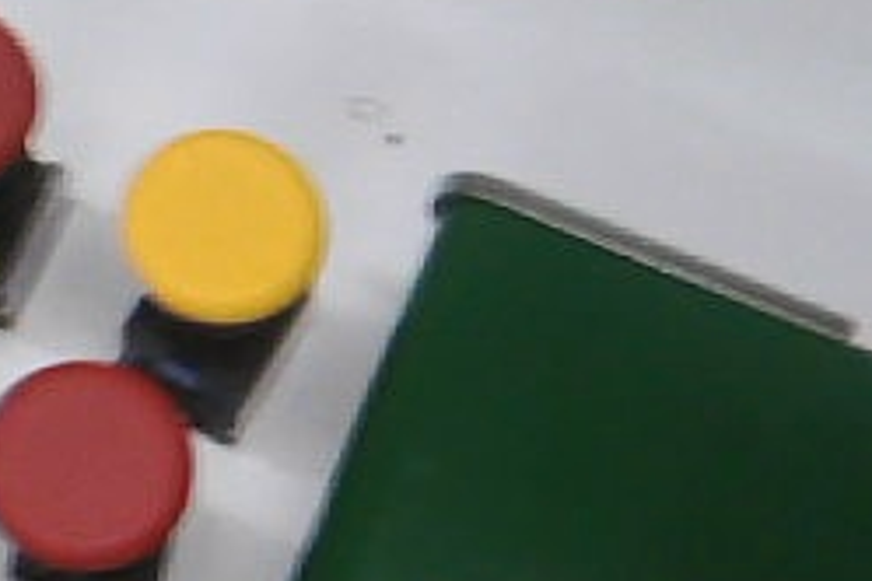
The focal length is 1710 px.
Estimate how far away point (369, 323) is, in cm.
38.9
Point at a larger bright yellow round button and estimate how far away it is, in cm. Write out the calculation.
Location: (222, 211)
Edge pixels: (124, 227), (323, 227)
Size in the image = 323 - 124 = 199 px
Actual size ~ 3.6 cm
Distance from the camera = focal length * actual size / size in the image = 1710 * 3.6 / 199 = 30.9 cm
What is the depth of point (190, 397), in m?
0.36
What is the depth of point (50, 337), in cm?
38.2
